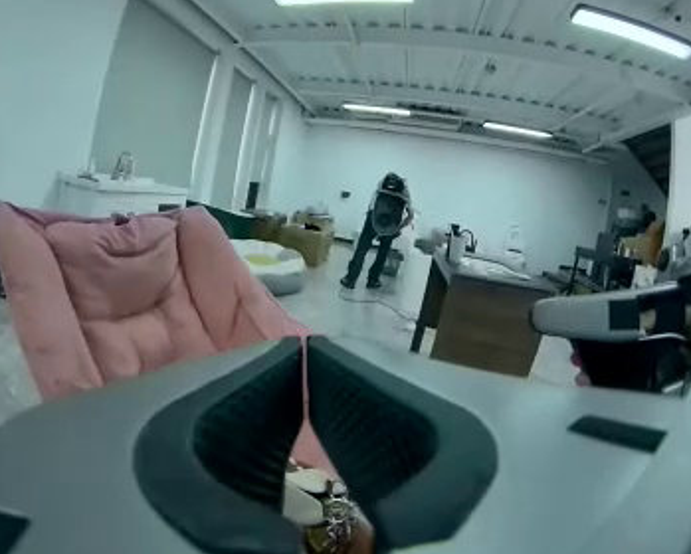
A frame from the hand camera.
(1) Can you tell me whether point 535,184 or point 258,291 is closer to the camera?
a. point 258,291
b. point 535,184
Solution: a.
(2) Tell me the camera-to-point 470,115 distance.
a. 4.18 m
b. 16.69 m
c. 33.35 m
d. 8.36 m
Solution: a.
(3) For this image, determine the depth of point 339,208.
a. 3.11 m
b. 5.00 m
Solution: b.
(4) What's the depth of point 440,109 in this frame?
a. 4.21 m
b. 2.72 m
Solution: a.
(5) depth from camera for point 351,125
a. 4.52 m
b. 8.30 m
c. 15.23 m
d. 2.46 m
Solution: a.
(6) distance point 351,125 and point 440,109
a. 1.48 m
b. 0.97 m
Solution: a.
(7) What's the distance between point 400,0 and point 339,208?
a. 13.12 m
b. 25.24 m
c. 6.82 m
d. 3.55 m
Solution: d.
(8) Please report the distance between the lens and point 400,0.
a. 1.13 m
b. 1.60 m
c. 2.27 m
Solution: b.
